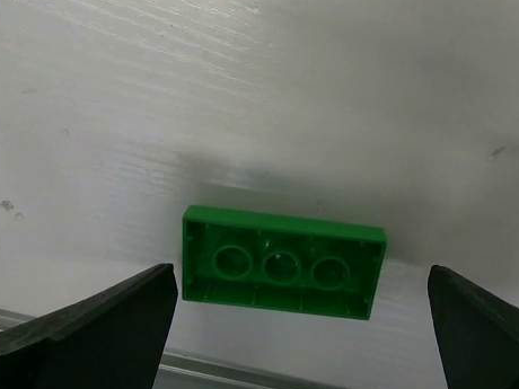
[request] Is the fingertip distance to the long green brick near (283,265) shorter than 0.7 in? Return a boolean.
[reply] true
